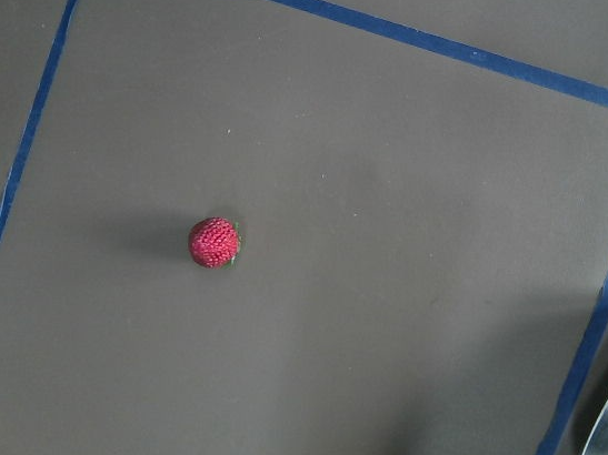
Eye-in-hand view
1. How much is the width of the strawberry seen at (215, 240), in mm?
32mm
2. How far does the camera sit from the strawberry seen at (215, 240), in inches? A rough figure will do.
12in
